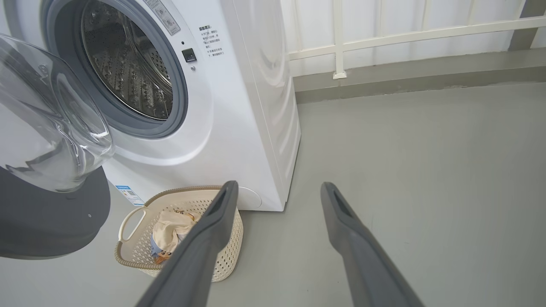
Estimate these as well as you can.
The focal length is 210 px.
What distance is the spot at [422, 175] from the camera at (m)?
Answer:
approx. 0.595 m
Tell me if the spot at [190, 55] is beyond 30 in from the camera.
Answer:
no
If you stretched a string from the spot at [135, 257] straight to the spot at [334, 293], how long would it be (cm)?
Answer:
approx. 46.8 cm
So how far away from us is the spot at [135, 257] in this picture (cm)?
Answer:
approx. 50.7 cm
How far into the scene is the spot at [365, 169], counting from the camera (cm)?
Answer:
approx. 66.8 cm
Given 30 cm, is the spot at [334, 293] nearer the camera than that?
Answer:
no
